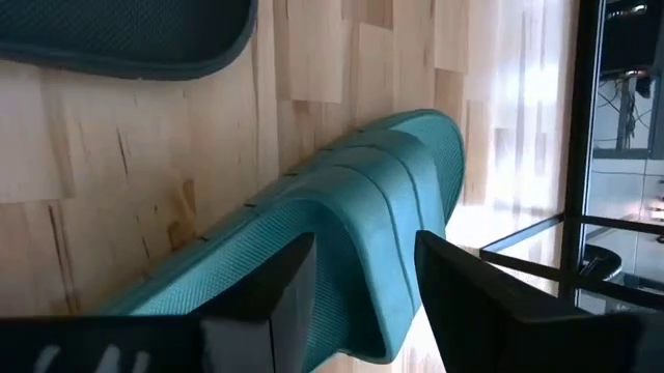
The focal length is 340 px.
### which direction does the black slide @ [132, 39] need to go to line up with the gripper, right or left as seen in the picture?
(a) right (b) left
a

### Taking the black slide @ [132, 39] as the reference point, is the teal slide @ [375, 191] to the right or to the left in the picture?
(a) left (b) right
b

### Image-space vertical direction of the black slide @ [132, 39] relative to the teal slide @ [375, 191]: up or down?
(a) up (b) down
a

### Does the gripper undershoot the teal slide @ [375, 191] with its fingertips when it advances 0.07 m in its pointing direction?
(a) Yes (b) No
b

